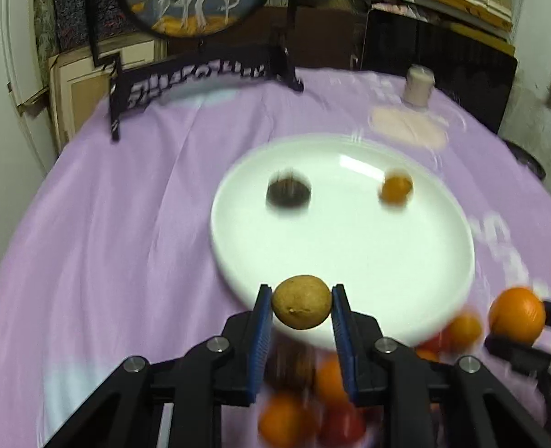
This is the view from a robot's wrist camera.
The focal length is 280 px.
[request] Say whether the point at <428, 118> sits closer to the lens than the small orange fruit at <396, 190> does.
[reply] No
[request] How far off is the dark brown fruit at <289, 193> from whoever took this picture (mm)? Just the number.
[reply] 274
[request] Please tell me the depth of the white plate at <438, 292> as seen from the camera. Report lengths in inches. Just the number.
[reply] 9
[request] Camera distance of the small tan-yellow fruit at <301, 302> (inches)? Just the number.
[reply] 4
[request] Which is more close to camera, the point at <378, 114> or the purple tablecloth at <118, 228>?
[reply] purple tablecloth at <118, 228>
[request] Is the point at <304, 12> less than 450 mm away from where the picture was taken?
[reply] No
